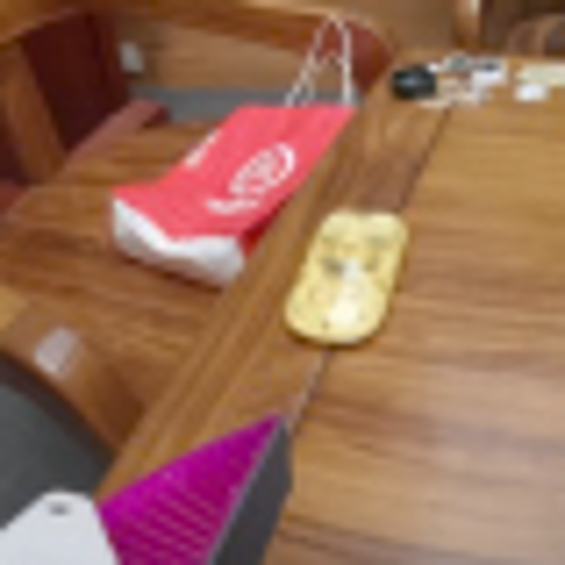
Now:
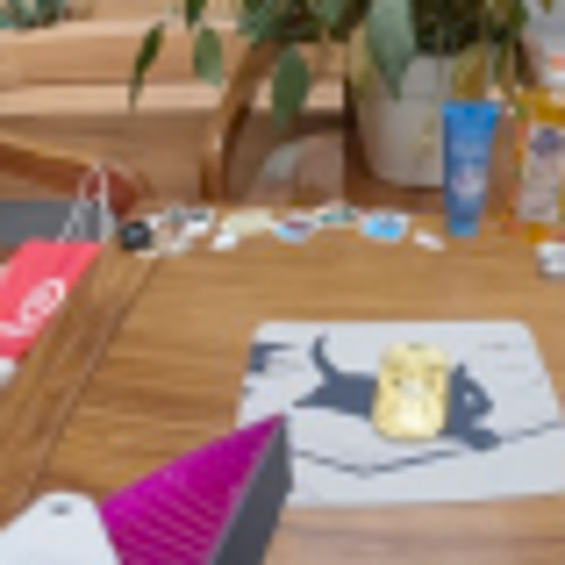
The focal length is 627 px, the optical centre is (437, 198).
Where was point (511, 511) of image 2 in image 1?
out of view
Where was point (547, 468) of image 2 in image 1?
out of view
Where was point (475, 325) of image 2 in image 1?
out of view
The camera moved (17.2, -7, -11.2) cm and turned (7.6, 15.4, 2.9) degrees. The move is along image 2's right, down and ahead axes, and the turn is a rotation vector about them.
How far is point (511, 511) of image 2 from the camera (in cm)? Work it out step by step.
In image 1: out of view, so can't triangulate
Depth ≈ 40.0 cm
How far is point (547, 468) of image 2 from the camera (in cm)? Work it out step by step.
In image 1: out of view, so can't triangulate
Depth ≈ 43.5 cm
